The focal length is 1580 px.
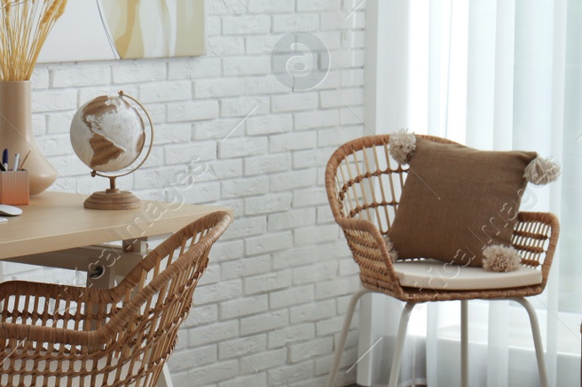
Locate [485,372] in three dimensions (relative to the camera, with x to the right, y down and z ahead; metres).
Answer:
(0.60, 0.55, 4.93)

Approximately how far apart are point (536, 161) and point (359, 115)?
0.85m

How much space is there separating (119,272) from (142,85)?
1027 millimetres

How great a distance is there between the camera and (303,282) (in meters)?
4.97

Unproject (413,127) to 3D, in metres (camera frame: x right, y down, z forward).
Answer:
(0.39, -0.21, 5.09)

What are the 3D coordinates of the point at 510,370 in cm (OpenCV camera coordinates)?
(66, 54, 486)

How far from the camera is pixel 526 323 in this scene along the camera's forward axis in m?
4.91

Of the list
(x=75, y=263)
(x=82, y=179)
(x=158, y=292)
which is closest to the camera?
(x=158, y=292)

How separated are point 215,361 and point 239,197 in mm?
489

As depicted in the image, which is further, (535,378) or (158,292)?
(535,378)

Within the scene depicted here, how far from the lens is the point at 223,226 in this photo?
2952 mm

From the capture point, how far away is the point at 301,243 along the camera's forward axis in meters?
4.94

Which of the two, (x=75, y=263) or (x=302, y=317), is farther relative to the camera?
(x=302, y=317)

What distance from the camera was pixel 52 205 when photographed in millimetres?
3557

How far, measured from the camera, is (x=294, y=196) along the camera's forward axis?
16.1 feet

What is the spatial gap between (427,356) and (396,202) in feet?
1.65

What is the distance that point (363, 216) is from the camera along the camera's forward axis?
15.8ft

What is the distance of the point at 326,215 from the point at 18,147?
1603 mm

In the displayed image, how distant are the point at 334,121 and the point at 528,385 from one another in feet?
3.34

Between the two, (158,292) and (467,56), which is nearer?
(158,292)

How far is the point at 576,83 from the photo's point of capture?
187 inches

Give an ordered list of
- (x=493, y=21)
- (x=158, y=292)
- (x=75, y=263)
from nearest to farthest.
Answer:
1. (x=158, y=292)
2. (x=75, y=263)
3. (x=493, y=21)

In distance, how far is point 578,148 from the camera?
475 centimetres
